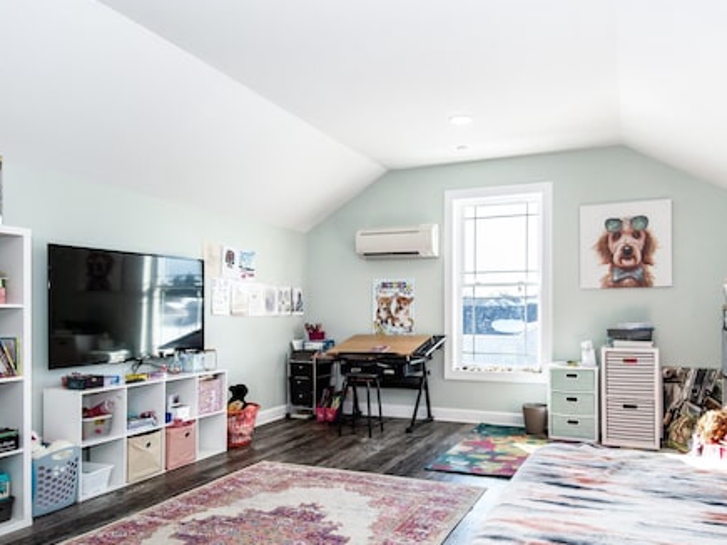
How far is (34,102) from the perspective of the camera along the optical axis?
3418mm

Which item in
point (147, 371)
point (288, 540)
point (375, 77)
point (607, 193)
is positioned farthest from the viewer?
point (607, 193)

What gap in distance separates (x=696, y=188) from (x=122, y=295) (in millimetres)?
4792

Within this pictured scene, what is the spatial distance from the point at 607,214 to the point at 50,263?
14.8ft

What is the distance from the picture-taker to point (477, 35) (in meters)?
3.18

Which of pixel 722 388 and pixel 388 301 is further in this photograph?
pixel 388 301

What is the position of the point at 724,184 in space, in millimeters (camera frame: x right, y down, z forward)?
(3059, -743, 4756)

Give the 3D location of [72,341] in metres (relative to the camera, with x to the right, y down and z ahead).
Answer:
(-1.89, 0.46, 3.94)

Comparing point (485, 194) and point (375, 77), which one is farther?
point (485, 194)

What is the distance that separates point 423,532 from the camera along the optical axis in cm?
297

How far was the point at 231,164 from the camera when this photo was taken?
4835mm

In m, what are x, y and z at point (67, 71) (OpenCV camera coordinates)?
(-1.57, -1.07, 3.30)

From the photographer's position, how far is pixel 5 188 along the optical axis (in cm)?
370

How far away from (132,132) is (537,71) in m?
2.63

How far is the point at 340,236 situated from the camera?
6556 millimetres

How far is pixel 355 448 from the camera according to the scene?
189 inches

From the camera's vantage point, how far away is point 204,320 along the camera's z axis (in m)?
5.16

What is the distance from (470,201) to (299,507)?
144 inches

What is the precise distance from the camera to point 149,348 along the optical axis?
14.7 ft

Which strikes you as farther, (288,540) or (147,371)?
(147,371)

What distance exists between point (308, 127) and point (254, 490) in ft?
9.26

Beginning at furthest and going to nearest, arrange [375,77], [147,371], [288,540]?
[147,371] > [375,77] > [288,540]

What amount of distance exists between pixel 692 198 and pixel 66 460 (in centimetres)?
521
